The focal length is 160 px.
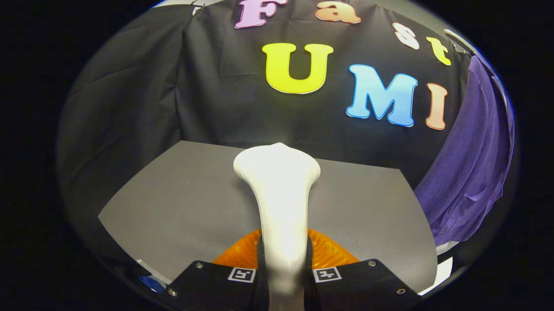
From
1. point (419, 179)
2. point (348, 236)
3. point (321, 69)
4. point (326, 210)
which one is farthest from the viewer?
point (419, 179)

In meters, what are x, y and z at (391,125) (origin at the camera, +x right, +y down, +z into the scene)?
(0.524, -0.169, 0.586)

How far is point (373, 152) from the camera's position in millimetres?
665

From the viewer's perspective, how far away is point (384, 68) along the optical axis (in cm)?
48.4

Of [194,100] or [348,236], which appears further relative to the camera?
[194,100]

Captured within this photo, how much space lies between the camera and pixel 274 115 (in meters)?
0.685

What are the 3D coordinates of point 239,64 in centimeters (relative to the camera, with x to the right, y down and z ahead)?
(-17.5, -47.5, 59.3)

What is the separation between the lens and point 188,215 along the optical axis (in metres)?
0.196

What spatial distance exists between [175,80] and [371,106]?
95.5 centimetres

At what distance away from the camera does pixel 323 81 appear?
59.1cm

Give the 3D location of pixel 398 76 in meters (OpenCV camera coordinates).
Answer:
(0.540, -0.425, 0.475)

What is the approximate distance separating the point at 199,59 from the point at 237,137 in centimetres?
50.9

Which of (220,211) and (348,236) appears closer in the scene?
(348,236)

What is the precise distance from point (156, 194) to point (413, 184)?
112.2 cm

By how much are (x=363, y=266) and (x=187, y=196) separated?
0.885 feet

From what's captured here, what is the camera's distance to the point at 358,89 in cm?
56.6

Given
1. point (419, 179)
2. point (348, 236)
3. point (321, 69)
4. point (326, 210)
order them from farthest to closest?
point (419, 179), point (321, 69), point (326, 210), point (348, 236)

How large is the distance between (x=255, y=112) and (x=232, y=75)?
0.234 m

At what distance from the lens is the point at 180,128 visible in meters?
0.712

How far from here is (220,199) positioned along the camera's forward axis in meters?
0.233

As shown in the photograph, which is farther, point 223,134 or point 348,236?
point 223,134

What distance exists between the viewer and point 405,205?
0.622ft

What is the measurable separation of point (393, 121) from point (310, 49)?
53.1cm
